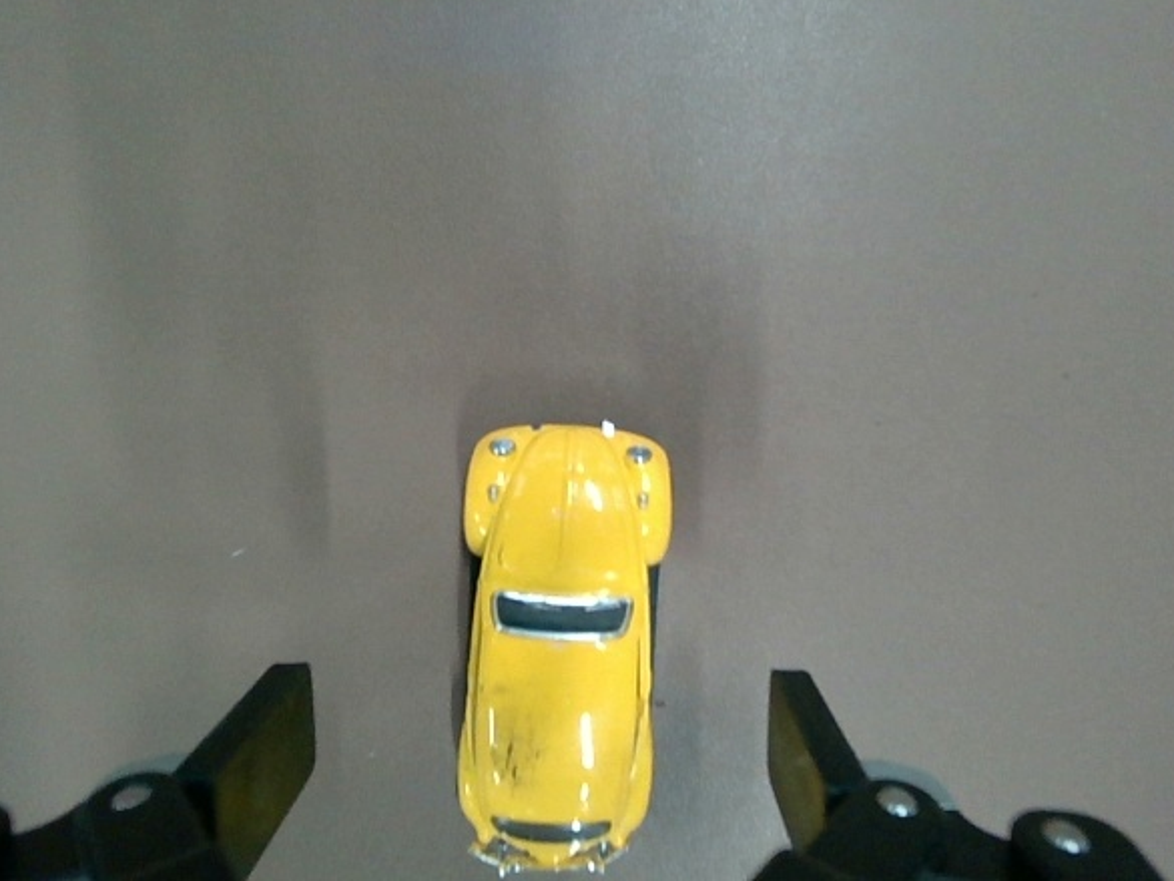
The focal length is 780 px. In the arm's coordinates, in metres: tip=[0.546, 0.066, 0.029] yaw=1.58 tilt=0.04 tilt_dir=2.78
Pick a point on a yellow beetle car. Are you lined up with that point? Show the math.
Yellow beetle car: pixel (560, 647)
Going straight down, the gripper lands at: (547, 685)
Offset right in the picture ~ 0.003 m
Offset up in the picture ~ 0.010 m
Picture right, in the arm's axes = (cos(yaw), sin(yaw)) = (cos(1.58), sin(1.58)) = (-0.009, 1.000)
Picture up, in the arm's axes = (-sin(yaw), cos(yaw)) = (-1.000, -0.009)
Move = offset right * picture right + offset up * picture up = 0.003 * (-0.009, 1.000) + 0.010 * (-1.000, -0.009) = (-0.010, 0.003) m
Goal = tip + move = (0.546, 0.066) + (-0.010, 0.003) = (0.536, 0.069) m
Length of the move = sqrt((-0.010)**2 + 0.003**2) = 0.010 m
Lined up (within 0.02 m)? 0.010 < 0.02, so yes
